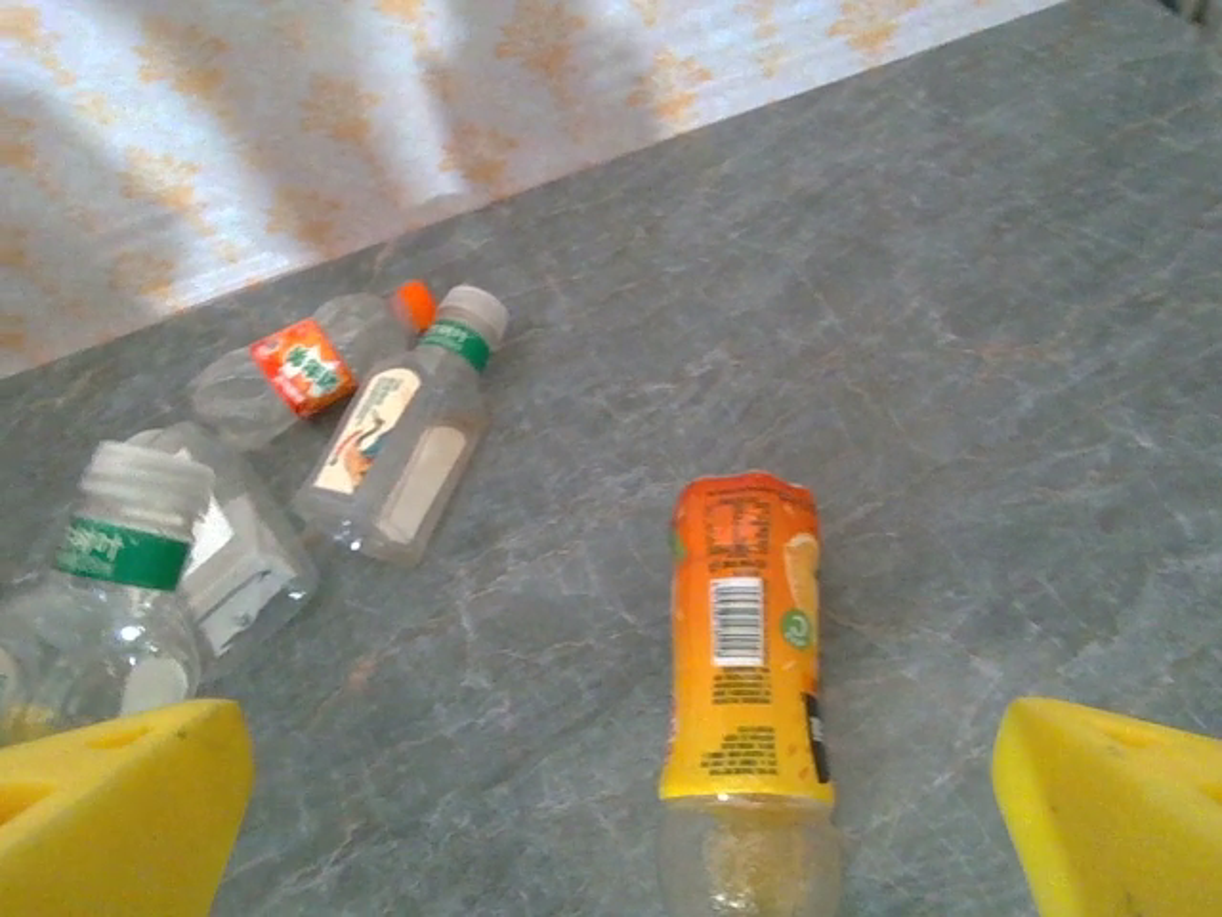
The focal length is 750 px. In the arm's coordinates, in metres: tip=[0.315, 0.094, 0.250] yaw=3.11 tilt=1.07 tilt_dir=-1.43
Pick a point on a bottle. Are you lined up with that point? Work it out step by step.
Bottle: pixel (745, 652)
Where the gripper would land if it went straight down: (800, 871)
Error right in the image ≈ -0.007 m
Error up in the image ≈ 0.068 m
Image right, in the arm's axes = (cos(yaw), sin(yaw)) = (cos(3.11), sin(3.11)) = (-1.000, 0.032)
Image up, in the arm's axes = (-sin(yaw), cos(yaw)) = (-0.032, -1.000)
Move = error right × image right + error up × image up = -0.007 × (-1.000, 0.032) + 0.068 × (-0.032, -1.000) = (0.005, -0.068) m
Goal = tip + move = (0.315, 0.094) + (0.005, -0.068) = (0.320, 0.026) m
Length of the move = √(0.005² + (-0.068)²) = 0.068 m
Lined up (within 0.02 m)? 0.068 ≥ 0.02, so no
